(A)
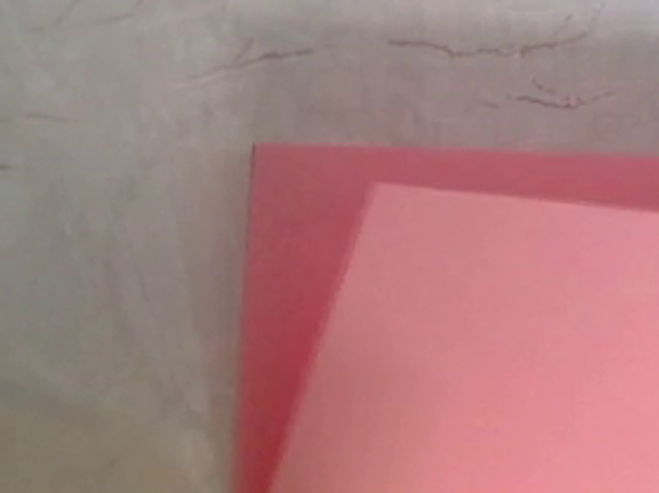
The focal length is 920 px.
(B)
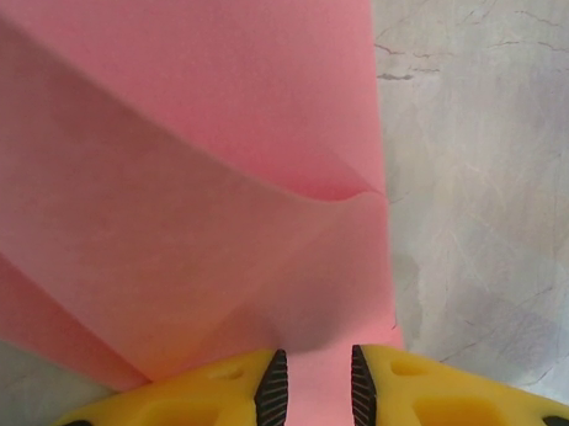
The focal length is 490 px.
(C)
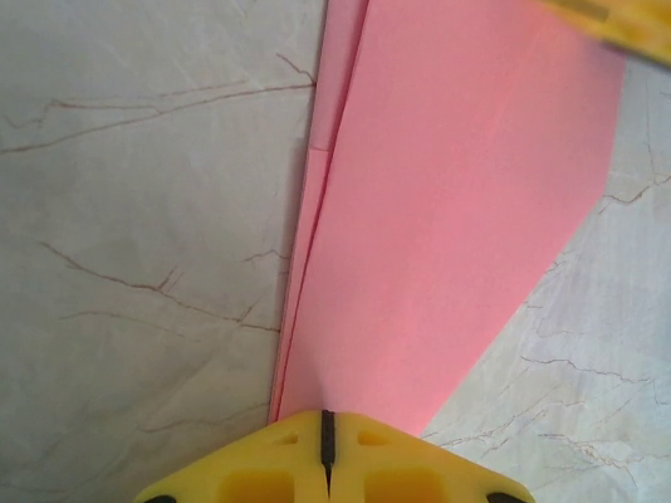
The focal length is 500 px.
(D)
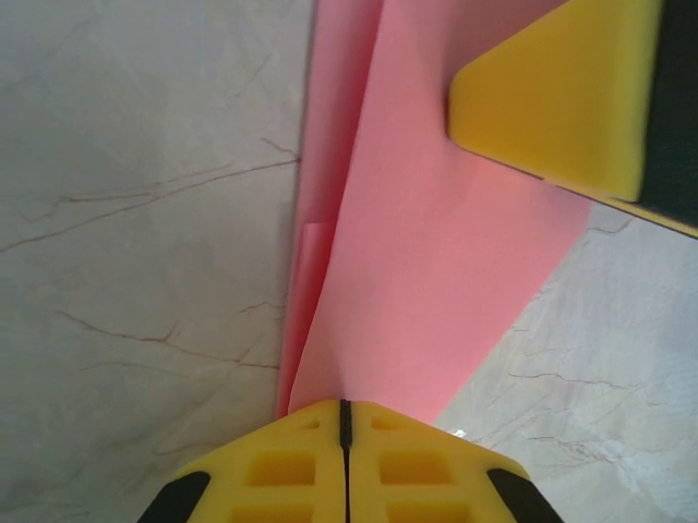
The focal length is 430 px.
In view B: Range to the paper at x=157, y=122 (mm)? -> 62 millimeters
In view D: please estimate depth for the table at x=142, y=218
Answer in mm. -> 67 millimeters
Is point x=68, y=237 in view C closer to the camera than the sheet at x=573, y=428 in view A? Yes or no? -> yes
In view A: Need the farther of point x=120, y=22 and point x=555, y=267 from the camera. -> point x=555, y=267
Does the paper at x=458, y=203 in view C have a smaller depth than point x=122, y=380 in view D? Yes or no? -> no
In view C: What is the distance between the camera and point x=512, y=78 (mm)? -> 107 millimeters
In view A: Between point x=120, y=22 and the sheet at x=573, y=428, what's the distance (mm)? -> 69 millimeters
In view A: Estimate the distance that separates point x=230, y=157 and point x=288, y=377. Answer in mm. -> 21 millimeters
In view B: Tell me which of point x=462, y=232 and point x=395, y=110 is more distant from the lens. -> point x=462, y=232
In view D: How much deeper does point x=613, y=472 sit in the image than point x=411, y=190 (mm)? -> 102 millimeters
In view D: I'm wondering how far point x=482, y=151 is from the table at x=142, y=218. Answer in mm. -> 64 millimeters
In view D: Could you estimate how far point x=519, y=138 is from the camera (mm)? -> 77 millimeters
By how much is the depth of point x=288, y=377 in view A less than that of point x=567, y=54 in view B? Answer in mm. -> 37 millimeters
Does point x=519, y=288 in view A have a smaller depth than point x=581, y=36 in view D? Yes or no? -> no
